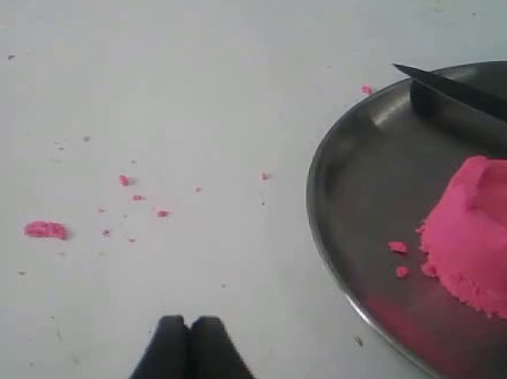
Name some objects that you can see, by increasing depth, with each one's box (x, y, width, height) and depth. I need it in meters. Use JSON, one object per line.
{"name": "pink crumb", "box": [388, 241, 21, 13], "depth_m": 0.294}
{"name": "pink crumb", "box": [24, 221, 45, 19], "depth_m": 0.333}

